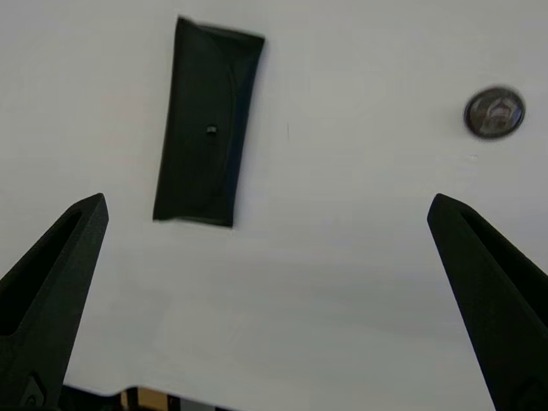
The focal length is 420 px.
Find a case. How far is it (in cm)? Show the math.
Pixel: (208, 121)
Endpoints: (197, 222), (221, 27)
Span in the image = √((221 − 197)² + (222 − 27)²) = 196 px
Physical span ≈ 16.6 cm
Distance = focal length × physical span / span in the image = 420 × 16.6 / 196 = 35.6 cm
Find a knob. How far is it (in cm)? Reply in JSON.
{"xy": [494, 112], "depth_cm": 28.9}
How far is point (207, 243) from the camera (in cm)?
40.5
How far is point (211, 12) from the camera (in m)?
0.378
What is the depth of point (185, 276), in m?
0.420
